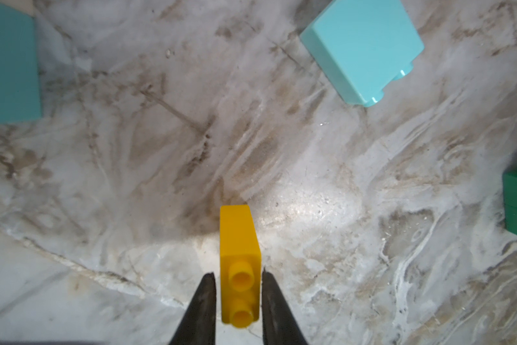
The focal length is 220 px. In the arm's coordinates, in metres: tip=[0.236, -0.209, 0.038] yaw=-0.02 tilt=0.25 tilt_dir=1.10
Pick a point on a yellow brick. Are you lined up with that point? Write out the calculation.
Yellow brick: at (240, 253)
Going straight down, the gripper lands at: (240, 284)
Error right in the image ~ -0.001 m
Error up in the image ~ 0.020 m
Image right, in the arm's axes = (cos(yaw), sin(yaw)) = (cos(-0.02), sin(-0.02)) = (1.000, -0.020)
Image up, in the arm's axes = (-sin(yaw), cos(yaw)) = (0.020, 1.000)
Move = error right * image right + error up * image up = -0.001 * (1.000, -0.020) + 0.020 * (0.020, 1.000) = (-0.001, 0.020) m
Target = tip + move = (0.236, -0.209) + (-0.001, 0.020) = (0.235, -0.189) m
Distance to move = sqrt((-0.001)**2 + 0.020**2) = 0.02002 m
Lined up (within 0.02 m)? 0.02002 >= 0.02, so no
